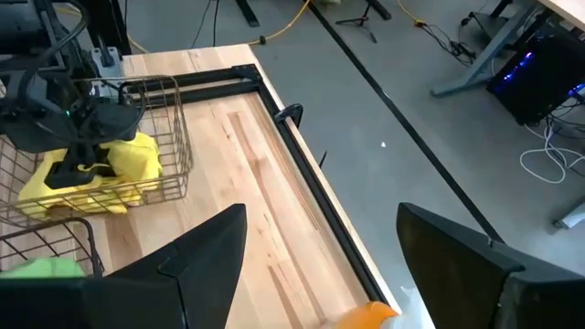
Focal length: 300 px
[request] How far away from the viewer does the spot at (336,79) sit? I need it in meters. Tell me briefly.
[reply] Close to 2.27 m.
[request] I need to know which of the spot at (284,49) and the spot at (38,174) is farther from the camera. Tell me briefly.
[reply] The spot at (284,49) is more distant.
[request] Work out how far the spot at (504,203) is from the spot at (336,79). I need it in meters. Tell me briefly.
[reply] It's about 1.44 m.
[request] The spot at (504,203) or the spot at (506,126): which one is farther away from the camera? Tell me briefly.
[reply] The spot at (506,126), I'd say.
[request] Distance, the spot at (30,219) to the spot at (506,126)? I need it in meters. Tell me briefly.
[reply] My estimate is 2.94 m.
